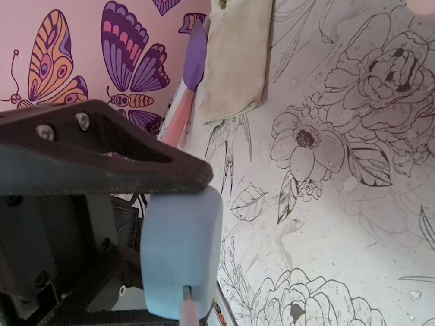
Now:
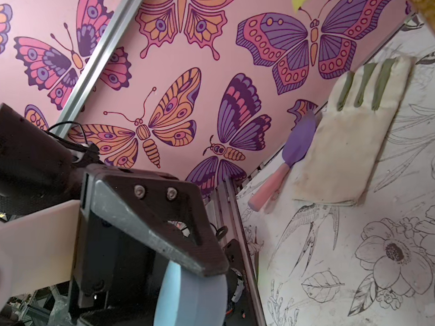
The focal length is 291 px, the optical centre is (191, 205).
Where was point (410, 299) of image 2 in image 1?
[328, 181]
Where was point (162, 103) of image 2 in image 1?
[33, 67]
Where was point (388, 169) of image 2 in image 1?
[281, 52]
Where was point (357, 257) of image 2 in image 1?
[273, 159]
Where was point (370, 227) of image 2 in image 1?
[278, 122]
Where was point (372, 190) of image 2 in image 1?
[272, 82]
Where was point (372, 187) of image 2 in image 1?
[271, 78]
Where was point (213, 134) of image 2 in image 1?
[108, 85]
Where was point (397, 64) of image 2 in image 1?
out of view
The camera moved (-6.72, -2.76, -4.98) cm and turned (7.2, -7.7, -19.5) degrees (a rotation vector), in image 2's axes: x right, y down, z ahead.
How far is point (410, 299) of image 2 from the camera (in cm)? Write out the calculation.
Same point in image 1: (328, 181)
Lens distortion: small, but non-square pixels can throw off triangulation
Depth ≈ 28.6 cm
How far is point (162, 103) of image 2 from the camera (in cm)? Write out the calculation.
Same point in image 1: (33, 67)
Lens distortion: small, but non-square pixels can throw off triangulation
Depth ≈ 64.2 cm
